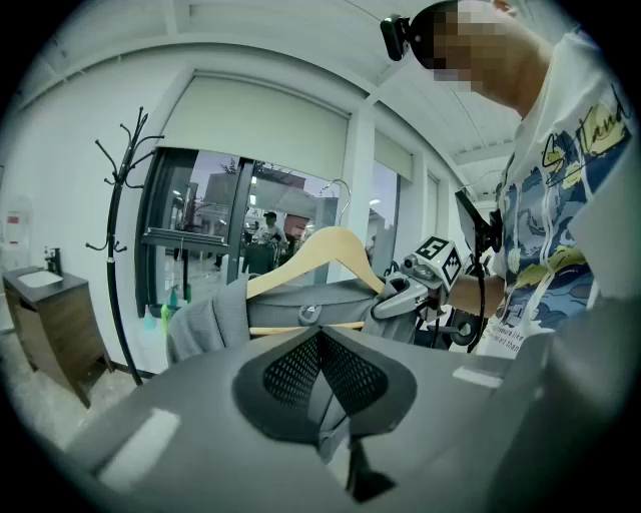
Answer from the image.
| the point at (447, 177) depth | 1.796 metres |
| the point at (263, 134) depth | 0.936 metres |
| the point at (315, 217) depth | 1.394 metres |
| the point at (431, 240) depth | 0.258 metres |
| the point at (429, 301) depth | 0.241 metres |
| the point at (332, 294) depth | 0.233 metres |
